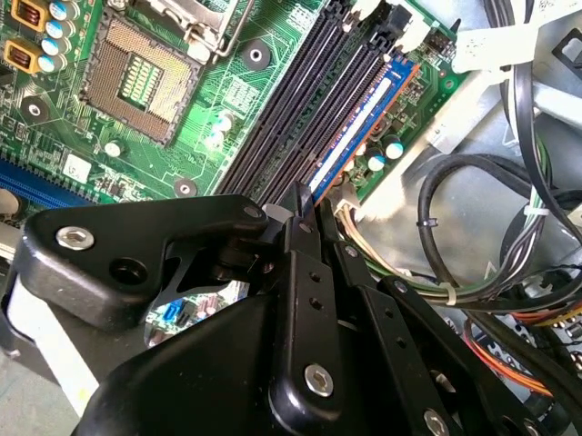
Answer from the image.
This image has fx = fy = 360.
Quick one: depth of the dark blue ram located at (360,127)? [inches] No need to be exact. Reply in plain English.
About 6 in from the camera.
What distance is there between the dark blue ram located at (360,127) and the spot at pixel (377,295)? [inches] No need to be exact. Reply in plain English.
It's about 3 in.
Work out how far the spot at pixel (100,364) is from the spot at pixel (380,325). [inches] No need to be exact. Reply in plain English.
About 2 in, straight-line.
Can you tell me whether the spot at pixel (235,255) or the spot at pixel (509,362) is closer to the camera? Reply in plain English.
The spot at pixel (235,255) is closest.
The spot at pixel (540,317) — depth? [inches] No need to be exact. Reply in plain English.
It's about 7 in away.
